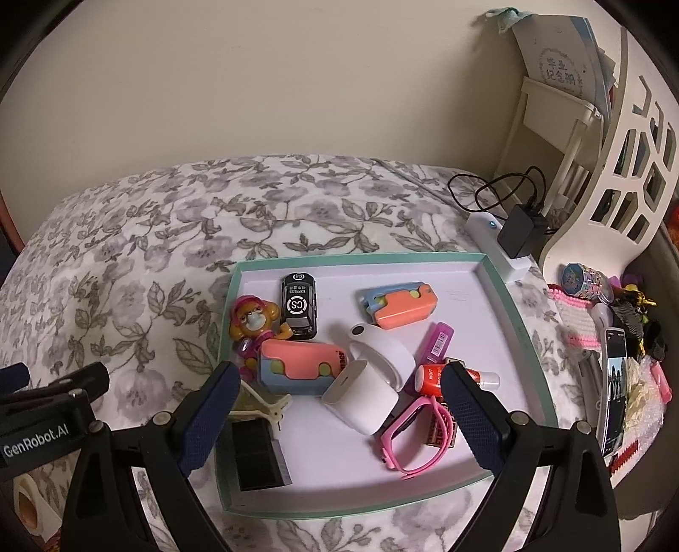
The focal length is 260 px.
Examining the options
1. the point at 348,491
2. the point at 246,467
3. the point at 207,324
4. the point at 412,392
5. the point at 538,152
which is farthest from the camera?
the point at 538,152

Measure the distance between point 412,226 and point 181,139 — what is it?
53.4cm

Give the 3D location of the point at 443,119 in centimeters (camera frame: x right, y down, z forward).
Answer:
(22.6, -36.8, 43.6)

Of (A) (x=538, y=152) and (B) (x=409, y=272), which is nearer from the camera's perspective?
(B) (x=409, y=272)

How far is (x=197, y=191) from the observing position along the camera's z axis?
395 mm

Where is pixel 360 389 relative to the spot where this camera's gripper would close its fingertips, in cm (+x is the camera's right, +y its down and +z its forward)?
(1.4, 3.1, 4.2)

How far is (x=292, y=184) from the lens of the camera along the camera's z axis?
404 millimetres

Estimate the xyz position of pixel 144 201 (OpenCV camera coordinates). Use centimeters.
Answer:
(-37.9, -17.6, 38.4)

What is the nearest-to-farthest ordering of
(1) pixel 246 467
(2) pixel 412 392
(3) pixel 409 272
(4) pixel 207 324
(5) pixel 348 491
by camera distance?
(1) pixel 246 467 → (5) pixel 348 491 → (2) pixel 412 392 → (4) pixel 207 324 → (3) pixel 409 272

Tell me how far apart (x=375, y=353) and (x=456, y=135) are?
1.756 ft

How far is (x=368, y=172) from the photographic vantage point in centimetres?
44.0

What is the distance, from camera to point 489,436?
0.206ft

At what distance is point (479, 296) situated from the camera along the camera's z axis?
279 mm

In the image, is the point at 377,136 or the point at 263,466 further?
the point at 377,136

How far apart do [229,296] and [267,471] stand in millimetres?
158

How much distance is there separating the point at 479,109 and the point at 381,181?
0.32 meters

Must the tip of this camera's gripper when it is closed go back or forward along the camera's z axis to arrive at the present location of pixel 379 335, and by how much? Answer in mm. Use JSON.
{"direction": "forward", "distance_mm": 63}

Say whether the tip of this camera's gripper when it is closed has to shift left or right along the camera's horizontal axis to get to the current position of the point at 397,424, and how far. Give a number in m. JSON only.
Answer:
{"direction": "right", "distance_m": 0.043}

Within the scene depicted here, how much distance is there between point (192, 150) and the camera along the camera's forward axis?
0.46 meters

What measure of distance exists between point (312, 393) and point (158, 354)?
0.17 m

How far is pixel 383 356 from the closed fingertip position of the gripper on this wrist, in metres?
0.06

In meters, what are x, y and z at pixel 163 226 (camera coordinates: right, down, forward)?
(-0.276, -0.103, 0.335)

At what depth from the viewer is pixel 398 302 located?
0.797ft

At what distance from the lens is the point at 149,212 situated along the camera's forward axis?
0.36 m

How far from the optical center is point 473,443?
0.236 feet

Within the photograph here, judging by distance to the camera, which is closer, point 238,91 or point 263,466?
point 263,466

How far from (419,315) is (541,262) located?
10.68 inches
